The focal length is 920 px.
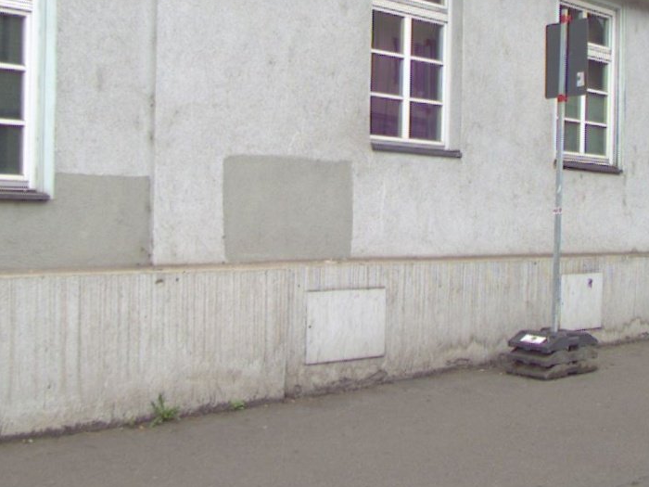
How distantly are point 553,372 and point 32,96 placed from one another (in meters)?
4.61

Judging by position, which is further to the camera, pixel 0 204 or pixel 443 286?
pixel 443 286

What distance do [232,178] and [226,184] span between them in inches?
2.2

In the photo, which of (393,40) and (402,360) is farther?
(393,40)

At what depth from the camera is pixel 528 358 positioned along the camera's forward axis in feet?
25.6

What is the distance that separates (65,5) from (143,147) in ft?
3.24

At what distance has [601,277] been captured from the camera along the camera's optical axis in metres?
9.32

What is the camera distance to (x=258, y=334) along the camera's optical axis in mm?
6391

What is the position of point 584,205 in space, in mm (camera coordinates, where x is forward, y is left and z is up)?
(9299, -2595, 373)

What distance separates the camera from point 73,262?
18.6ft

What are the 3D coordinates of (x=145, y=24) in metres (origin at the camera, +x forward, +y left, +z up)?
(5.97, 1.18, 1.38)

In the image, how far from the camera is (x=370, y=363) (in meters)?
7.16

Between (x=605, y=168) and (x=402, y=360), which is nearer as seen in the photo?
(x=402, y=360)

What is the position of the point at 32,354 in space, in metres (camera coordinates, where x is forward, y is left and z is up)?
(5.32, 1.70, -0.62)

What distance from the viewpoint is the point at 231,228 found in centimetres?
639

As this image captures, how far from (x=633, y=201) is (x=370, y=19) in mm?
3866

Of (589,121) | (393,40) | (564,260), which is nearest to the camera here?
(393,40)

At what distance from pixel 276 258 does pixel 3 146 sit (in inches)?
81.3

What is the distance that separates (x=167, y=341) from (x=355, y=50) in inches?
107

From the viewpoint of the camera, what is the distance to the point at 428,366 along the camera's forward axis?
25.0 feet

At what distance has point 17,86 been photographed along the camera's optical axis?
546 centimetres

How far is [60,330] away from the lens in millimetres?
5437

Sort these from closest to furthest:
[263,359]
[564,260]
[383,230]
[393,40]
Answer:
[263,359] → [383,230] → [393,40] → [564,260]
